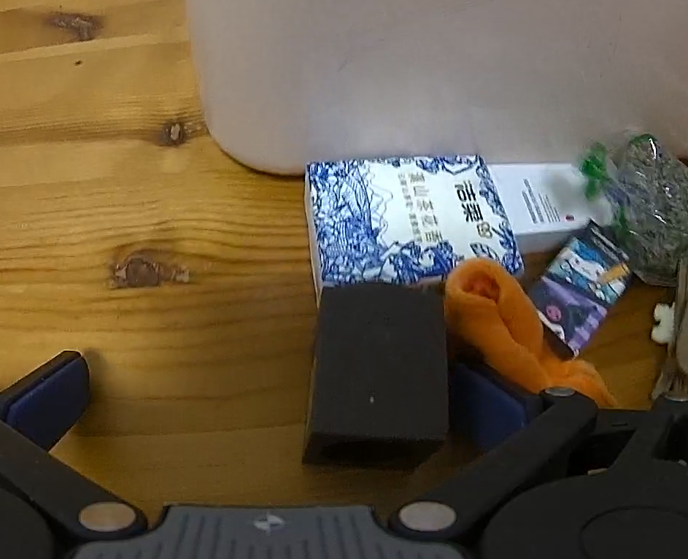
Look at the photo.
(1) Estimate depth: the orange cloth. I need it in cm. It may not be in the frame, in which case answer 'null'.
Solution: Looks like 14.3 cm.
(2) Not the pixel distance, the real one: how far is pixel (295,325) from pixel (478,148) in cm?
Solution: Roughly 8.7 cm.
(3) Give the pixel coordinates of the black block. It may not be in the frame, in which case answer 'null'.
Solution: (374,379)
(4) depth of pixel (20,153)
I need it in cm.
Solution: Looks like 18.8 cm.
(5) What's the camera's distance to the small printed packet at pixel (578,292) in cm? It may not be in the frame, in which case answer 'null'.
Solution: I'd estimate 15.6 cm.
(6) Where in the image can you see a blue-white box? It may not be in the frame, in which case answer 'null'.
Solution: (403,215)
